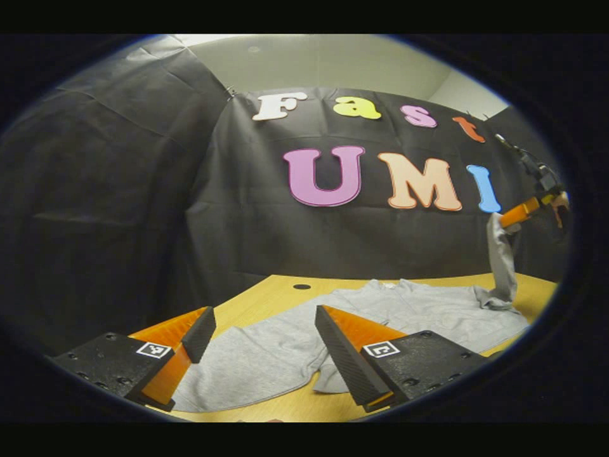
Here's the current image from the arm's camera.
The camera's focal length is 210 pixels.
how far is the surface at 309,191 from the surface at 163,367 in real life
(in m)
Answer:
Approximately 0.711 m.
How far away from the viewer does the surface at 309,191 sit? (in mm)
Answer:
Approximately 721 mm.
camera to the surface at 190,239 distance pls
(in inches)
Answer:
Approximately 29.0 in.
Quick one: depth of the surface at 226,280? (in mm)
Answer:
Approximately 740 mm.
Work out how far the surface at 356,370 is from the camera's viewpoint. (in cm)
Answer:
Approximately 6.4 cm.
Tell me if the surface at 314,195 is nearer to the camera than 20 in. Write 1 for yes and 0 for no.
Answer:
0
